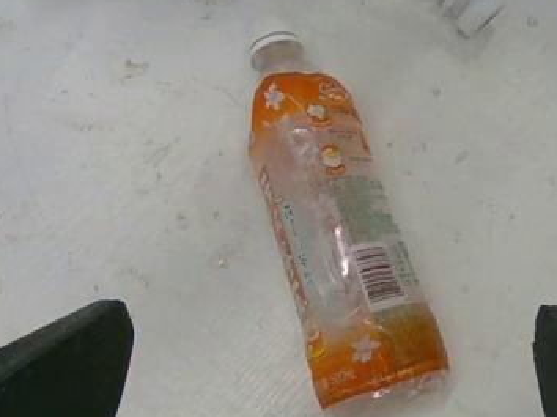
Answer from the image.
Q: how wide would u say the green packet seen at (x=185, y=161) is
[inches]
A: I can't spot any green packet.
